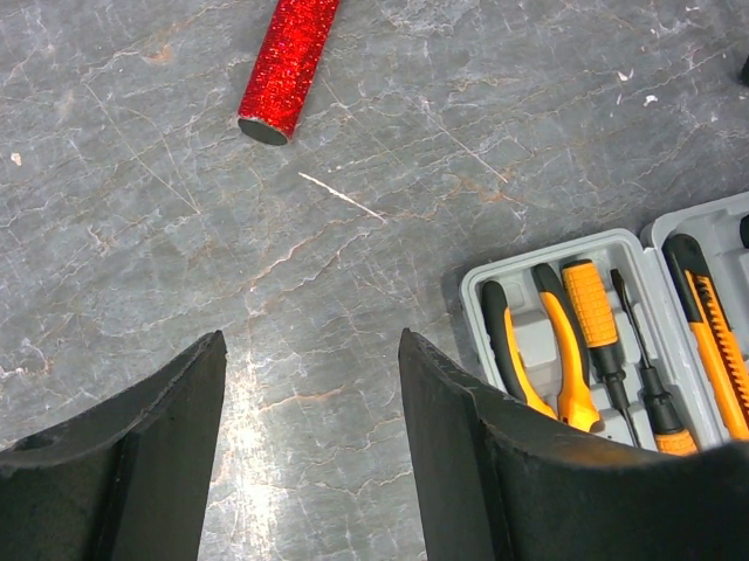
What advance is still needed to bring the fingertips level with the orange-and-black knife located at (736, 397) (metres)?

About 0.062 m.

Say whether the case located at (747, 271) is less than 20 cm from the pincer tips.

No

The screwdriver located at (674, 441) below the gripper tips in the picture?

Yes.

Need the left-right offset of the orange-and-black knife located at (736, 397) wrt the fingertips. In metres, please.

I'd say 0.263 m right.

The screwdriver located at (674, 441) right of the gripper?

Yes

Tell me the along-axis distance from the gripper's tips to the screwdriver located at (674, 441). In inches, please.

Approximately 1.6 in.

